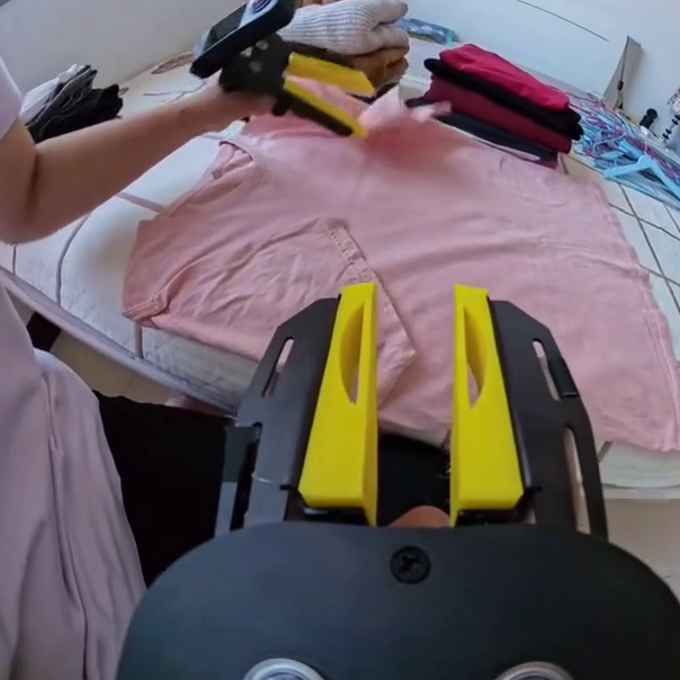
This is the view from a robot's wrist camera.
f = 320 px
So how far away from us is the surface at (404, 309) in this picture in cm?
30.4
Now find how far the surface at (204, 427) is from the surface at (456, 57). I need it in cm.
71.2
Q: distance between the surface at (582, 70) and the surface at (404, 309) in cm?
218.4
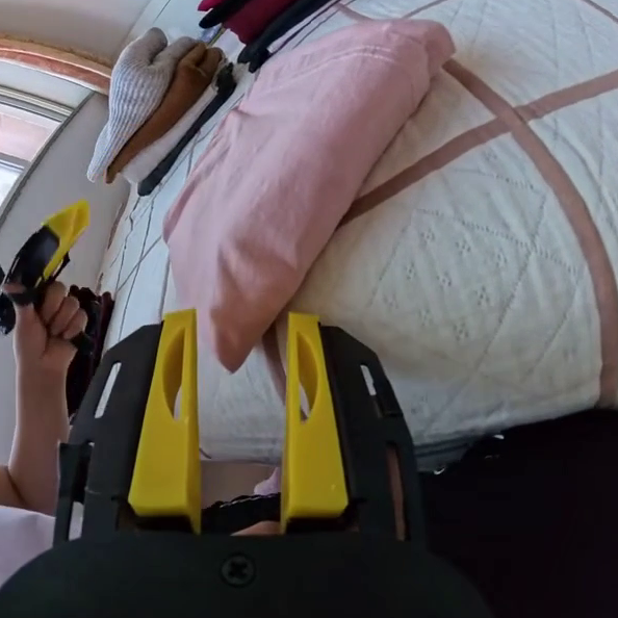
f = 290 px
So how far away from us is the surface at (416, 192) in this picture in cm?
14.9
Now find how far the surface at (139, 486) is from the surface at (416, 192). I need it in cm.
17.1
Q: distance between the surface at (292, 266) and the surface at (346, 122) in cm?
8.5
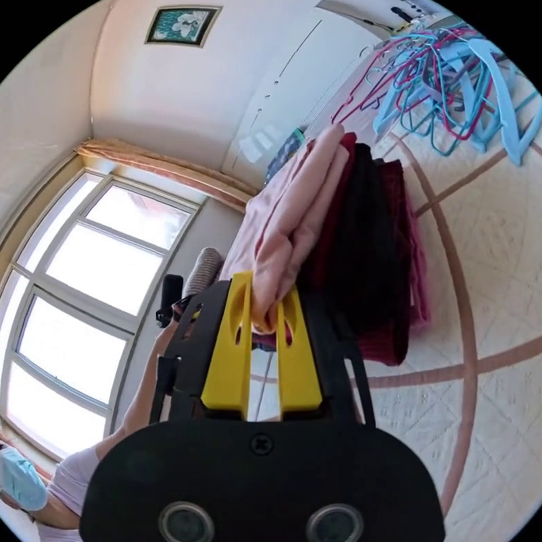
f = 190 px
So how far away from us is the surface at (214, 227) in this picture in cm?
165.2
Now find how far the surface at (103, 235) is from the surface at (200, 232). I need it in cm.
93.0
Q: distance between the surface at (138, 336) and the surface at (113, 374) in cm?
37.9
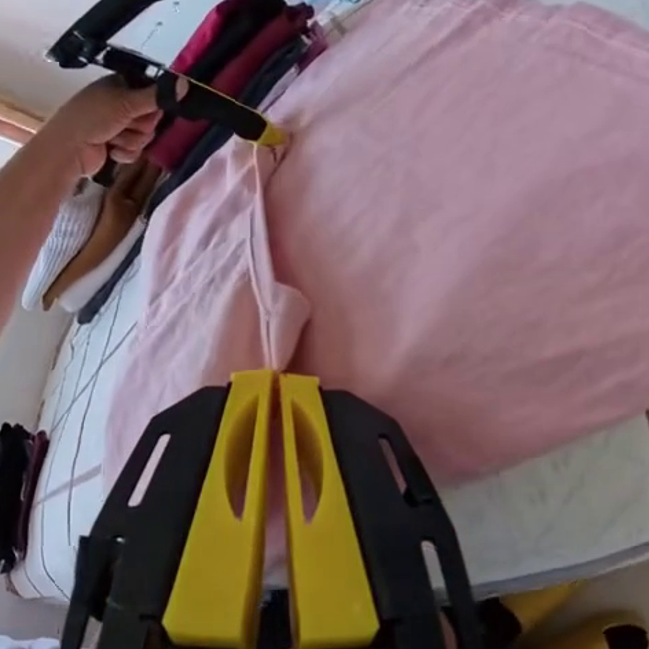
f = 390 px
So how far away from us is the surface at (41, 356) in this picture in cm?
122.0
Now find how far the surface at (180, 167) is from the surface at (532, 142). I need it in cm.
56.4
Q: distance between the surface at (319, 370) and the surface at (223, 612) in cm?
13.6
